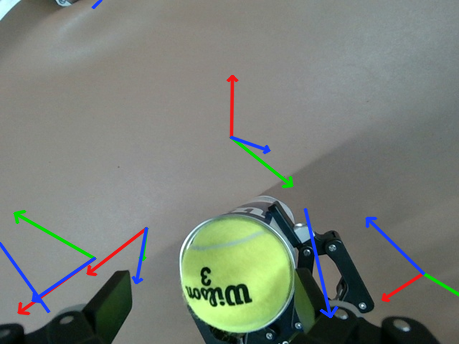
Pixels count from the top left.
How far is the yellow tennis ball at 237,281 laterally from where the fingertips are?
right 14 millimeters
